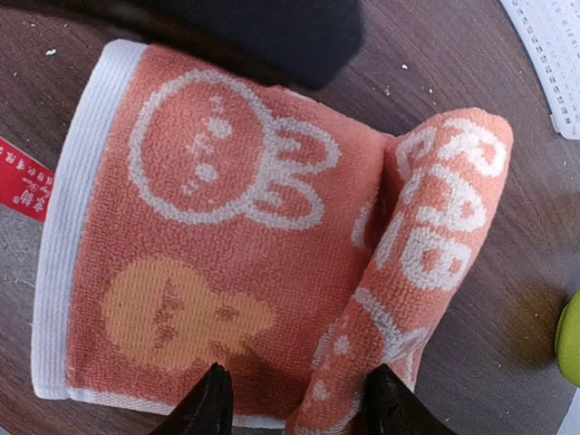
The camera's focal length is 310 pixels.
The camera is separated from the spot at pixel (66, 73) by 9.7cm.
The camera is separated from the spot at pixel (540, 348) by 19.4cm.
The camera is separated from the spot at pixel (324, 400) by 8.1cm.
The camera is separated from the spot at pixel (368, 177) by 11.6cm.
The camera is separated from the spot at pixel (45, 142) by 9.4cm.
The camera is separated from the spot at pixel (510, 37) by 21.5cm.
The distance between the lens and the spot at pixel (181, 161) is 9.4cm.
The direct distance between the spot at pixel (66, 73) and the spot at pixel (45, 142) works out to 3.2cm.
